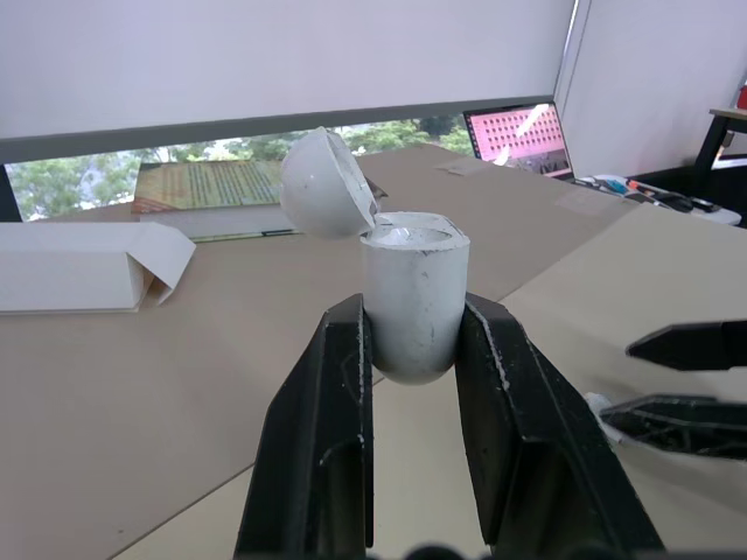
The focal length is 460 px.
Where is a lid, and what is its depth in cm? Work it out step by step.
Position in the image: (328, 201)
Edge pixels: (298, 142), (345, 236)
Apparent size = √((345 - 298)² + (236 - 142)²) = 105 px
True size ≈ 2.0 cm
Distance = focal length × true size / apparent size = 460 × 2.0 / 105 = 8.8 cm
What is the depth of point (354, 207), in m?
0.088
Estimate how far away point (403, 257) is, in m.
0.078
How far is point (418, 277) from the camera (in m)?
0.079
